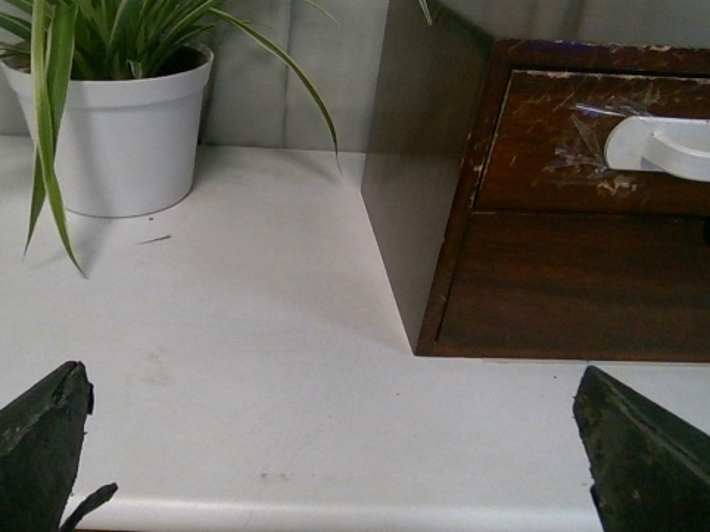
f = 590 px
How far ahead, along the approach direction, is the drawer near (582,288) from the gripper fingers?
24.0 cm
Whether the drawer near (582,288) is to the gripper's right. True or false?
True
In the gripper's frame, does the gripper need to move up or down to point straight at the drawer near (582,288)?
Down
